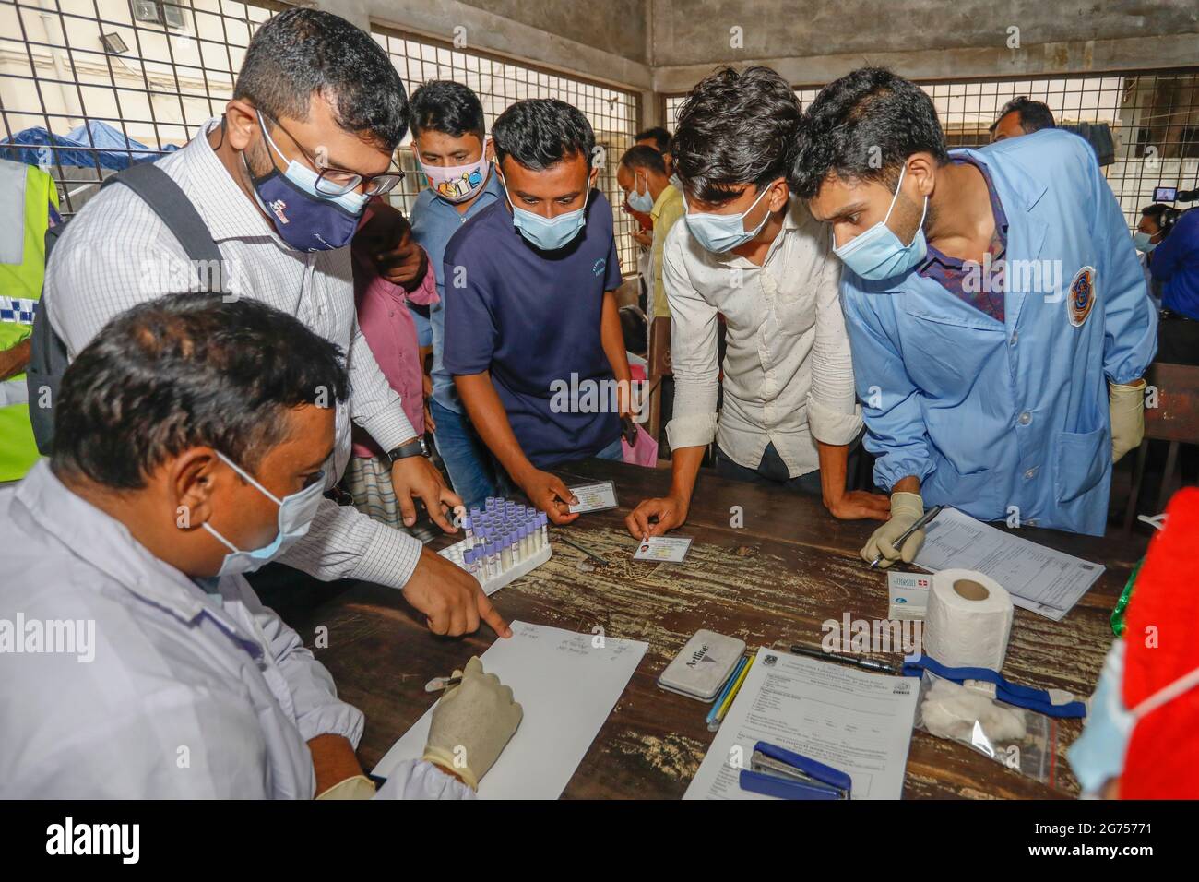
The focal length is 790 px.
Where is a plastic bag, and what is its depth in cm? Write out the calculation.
Position in the image: (988, 726)
Edges: (920, 693), (1055, 757)
Size in the image = sqrt((1055 - 920)**2 + (757 - 693)**2) = 149 px
Real size ~ 12.9 cm
Depth = focal length * real size / size in the image = 790 * 12.9 / 149 = 68.4 cm
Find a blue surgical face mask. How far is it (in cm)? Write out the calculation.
Position in the image: (304, 206)
Edges: (243, 154), (349, 242)
Size in the image = sqrt((349 - 243)**2 + (242 - 154)**2) = 138 px
Real size ~ 16.7 cm
Depth = focal length * real size / size in the image = 790 * 16.7 / 138 = 95.6 cm
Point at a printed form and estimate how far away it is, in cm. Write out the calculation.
Position in the image: (813, 726)
Edges: (718, 735), (914, 714)
Size in the image = sqrt((914 - 718)**2 + (735 - 714)**2) = 197 px
Real size ~ 17.7 cm
Depth = focal length * real size / size in the image = 790 * 17.7 / 197 = 71.0 cm
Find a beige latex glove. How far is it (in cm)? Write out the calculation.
Position in the image: (471, 723)
Edges: (455, 774), (490, 673)
Size in the image = sqrt((490 - 455)**2 + (774 - 673)**2) = 107 px
Real size ~ 9.3 cm
Depth = focal length * real size / size in the image = 790 * 9.3 / 107 = 68.7 cm
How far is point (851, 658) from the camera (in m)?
0.782
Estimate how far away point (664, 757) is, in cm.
68.1
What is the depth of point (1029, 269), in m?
1.019
